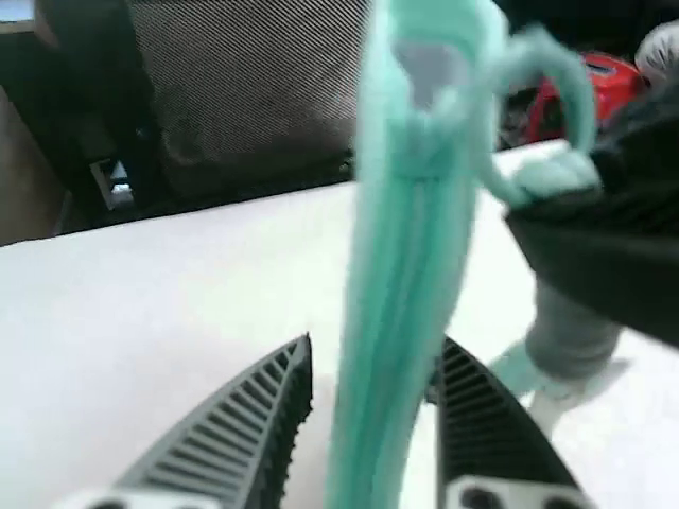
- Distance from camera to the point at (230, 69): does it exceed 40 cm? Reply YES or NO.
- YES
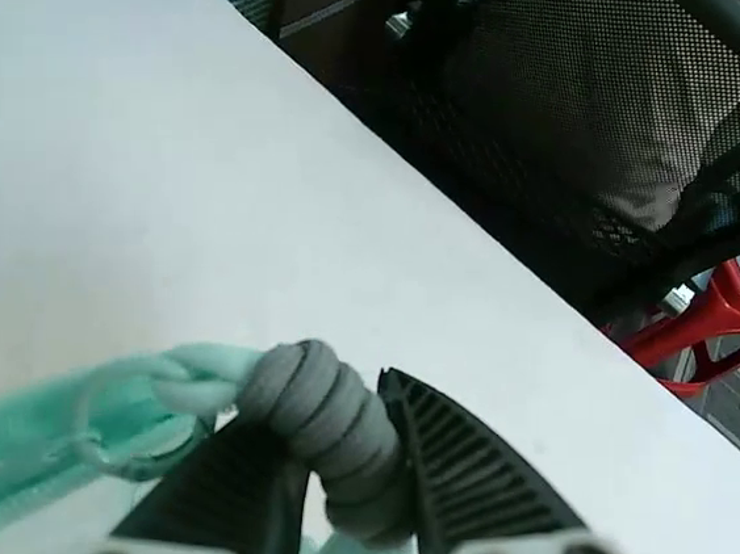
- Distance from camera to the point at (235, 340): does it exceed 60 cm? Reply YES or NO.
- NO
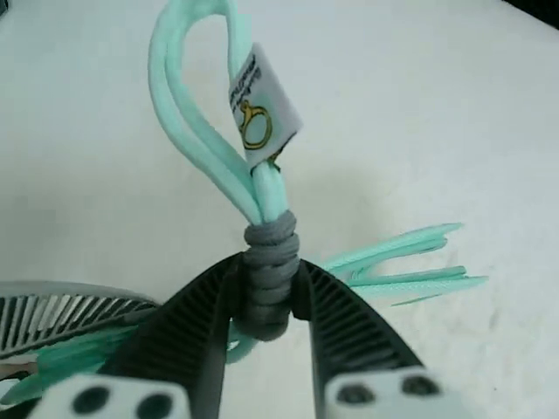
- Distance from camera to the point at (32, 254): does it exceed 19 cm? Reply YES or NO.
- YES
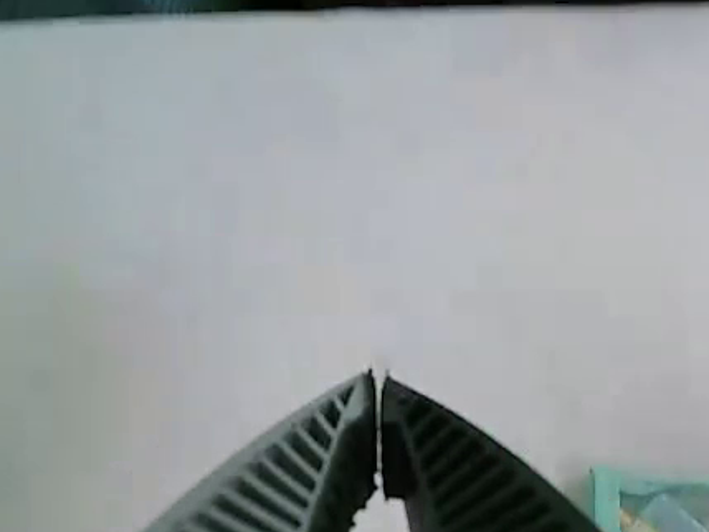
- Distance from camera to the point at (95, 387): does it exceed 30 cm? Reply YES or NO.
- YES
